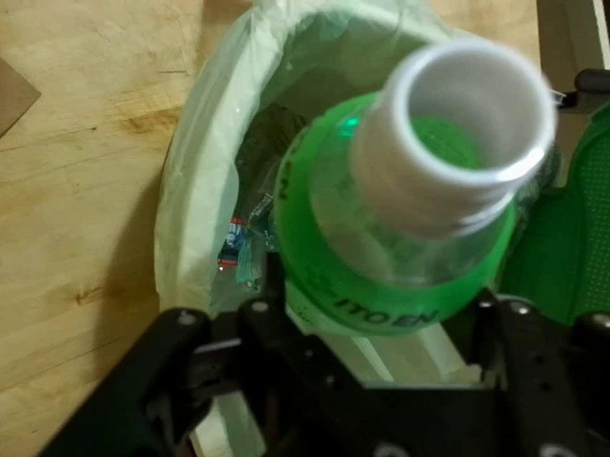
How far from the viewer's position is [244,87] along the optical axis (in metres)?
0.212

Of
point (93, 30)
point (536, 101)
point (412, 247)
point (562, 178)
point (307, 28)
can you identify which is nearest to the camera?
point (536, 101)

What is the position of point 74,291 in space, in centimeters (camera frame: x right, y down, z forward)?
(-19.4, 5.3, 37.8)

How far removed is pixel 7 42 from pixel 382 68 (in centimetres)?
27.3

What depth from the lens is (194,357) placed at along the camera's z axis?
0.109m

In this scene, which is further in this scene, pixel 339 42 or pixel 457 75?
pixel 339 42

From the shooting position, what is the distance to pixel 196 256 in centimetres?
21.5

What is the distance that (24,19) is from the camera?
33.0 cm

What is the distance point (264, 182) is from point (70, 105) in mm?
164

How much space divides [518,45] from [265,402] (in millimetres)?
569

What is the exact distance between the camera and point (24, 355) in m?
0.369

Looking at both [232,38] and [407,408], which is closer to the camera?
[407,408]

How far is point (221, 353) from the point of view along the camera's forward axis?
11.4 centimetres

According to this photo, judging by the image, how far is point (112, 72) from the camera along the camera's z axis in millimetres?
363

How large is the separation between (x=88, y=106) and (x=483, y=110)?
34.7 centimetres

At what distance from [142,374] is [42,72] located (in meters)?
0.332

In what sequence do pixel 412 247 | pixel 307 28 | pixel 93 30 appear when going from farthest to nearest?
1. pixel 93 30
2. pixel 307 28
3. pixel 412 247

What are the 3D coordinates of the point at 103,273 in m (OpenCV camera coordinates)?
(-0.172, 0.038, 0.387)

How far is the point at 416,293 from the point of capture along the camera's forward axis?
0.115 metres

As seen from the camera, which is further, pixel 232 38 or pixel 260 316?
pixel 232 38

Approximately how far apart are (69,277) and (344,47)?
0.287m

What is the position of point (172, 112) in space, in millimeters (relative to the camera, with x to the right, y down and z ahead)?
(-113, -99, 390)

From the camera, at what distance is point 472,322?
0.462 ft
